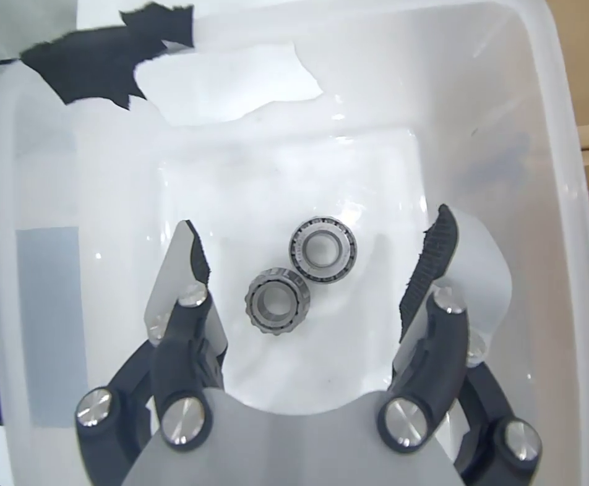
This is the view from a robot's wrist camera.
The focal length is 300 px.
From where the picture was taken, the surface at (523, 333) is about 4.1 inches away.
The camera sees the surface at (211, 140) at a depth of 7.5 inches.
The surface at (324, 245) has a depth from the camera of 7.1 inches.
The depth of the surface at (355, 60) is 4.3 inches.
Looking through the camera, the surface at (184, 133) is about 7.5 inches away.
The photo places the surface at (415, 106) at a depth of 5.9 inches.
